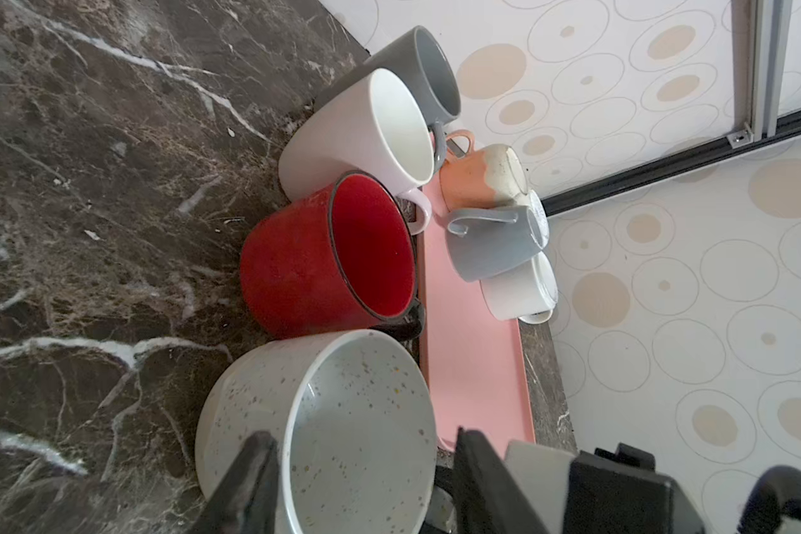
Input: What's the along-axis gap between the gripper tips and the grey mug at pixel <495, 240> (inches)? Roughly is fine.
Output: That'd be 15 inches.
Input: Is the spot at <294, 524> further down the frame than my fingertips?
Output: Yes.
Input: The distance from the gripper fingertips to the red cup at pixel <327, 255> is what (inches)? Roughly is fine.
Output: My estimate: 5 inches.
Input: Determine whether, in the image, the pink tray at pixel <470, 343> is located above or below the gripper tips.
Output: The pink tray at pixel <470, 343> appears above the gripper tips in the image.
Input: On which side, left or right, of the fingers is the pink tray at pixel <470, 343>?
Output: The pink tray at pixel <470, 343>? right.
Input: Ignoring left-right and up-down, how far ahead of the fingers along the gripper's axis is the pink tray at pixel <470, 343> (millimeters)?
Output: Estimated 331 millimeters.
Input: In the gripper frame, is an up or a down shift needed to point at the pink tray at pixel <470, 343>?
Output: Move the gripper down.
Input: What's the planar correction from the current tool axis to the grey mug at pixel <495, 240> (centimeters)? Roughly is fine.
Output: The gripper should go 16 centimeters right and 17 centimeters down.
